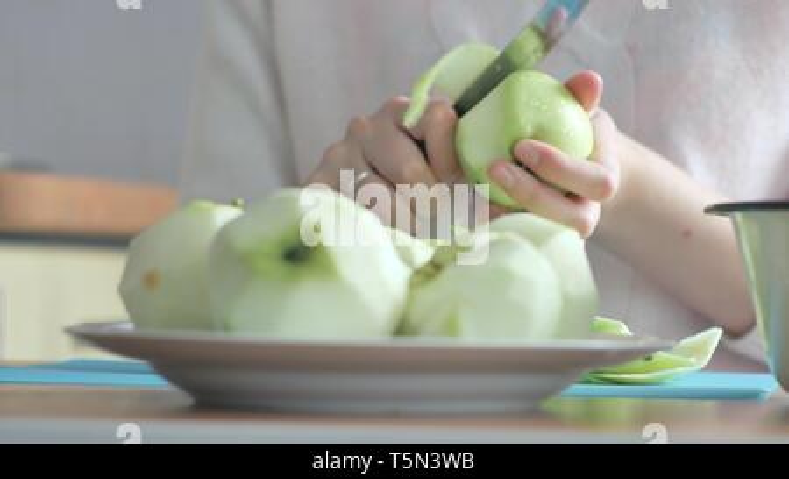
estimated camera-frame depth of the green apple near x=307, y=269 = 81.6 cm
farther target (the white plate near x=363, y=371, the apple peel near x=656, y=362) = The apple peel
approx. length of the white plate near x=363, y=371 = 22.8 cm
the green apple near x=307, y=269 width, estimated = 7.6 cm
